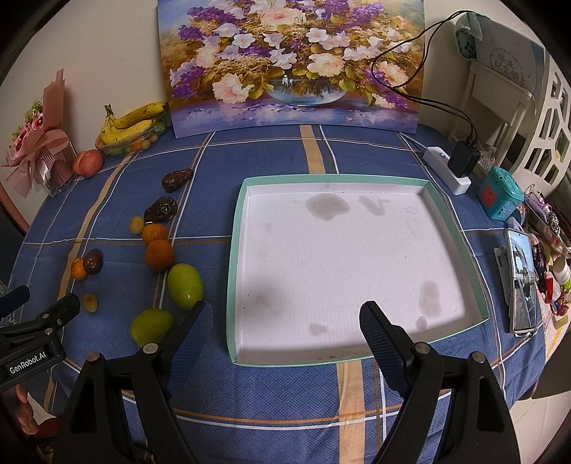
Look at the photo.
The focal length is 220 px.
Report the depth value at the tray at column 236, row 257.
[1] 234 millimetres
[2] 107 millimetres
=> 1
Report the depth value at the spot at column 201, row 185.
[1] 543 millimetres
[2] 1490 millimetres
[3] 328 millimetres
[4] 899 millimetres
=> 3
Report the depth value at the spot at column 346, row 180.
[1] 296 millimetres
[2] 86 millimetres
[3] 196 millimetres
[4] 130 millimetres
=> 1
